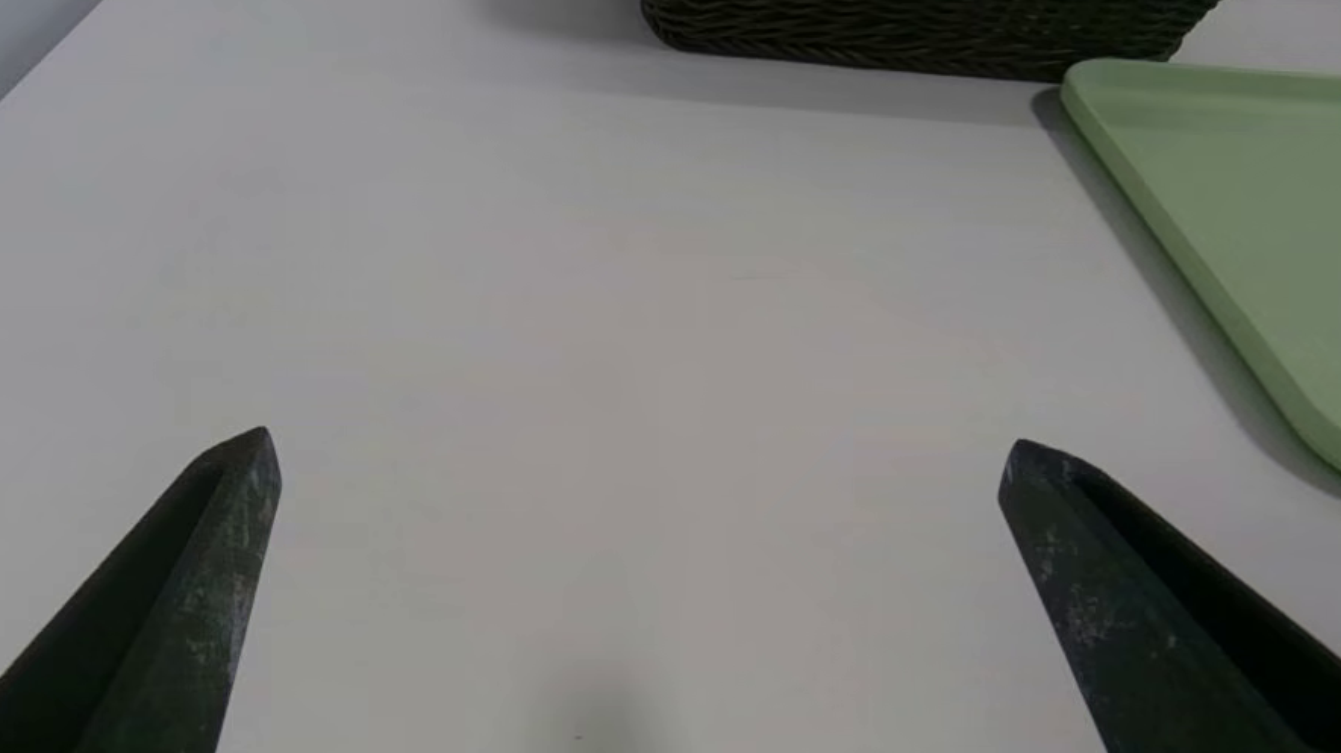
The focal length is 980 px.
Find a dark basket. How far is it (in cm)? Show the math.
Position in the image: (943, 6)
Endpoints: (644, 10), (1208, 10)
Apparent size = 1208 − 644 = 564 px
Physical size ≈ 23.4 cm
Distance from the camera = focal length × physical size ÷ apparent size = 980 × 23.4 ÷ 564 = 40.7 cm
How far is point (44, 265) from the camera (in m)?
0.298
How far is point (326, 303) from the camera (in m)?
0.292
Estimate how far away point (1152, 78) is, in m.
0.421
